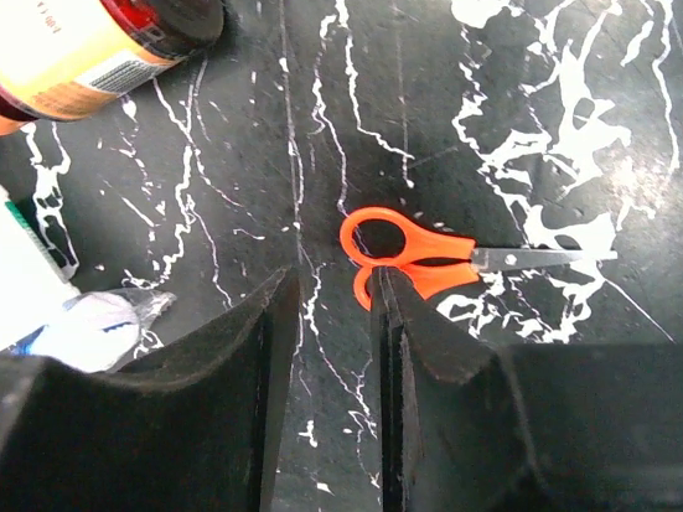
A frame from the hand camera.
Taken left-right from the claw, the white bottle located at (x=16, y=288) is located 14 centimetres to the left.
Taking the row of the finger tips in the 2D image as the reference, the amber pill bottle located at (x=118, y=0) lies above it.
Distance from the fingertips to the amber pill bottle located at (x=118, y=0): 10 centimetres.
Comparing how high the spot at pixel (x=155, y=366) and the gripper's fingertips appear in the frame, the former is lower.
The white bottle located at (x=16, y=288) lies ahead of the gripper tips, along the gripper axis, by 3 centimetres.
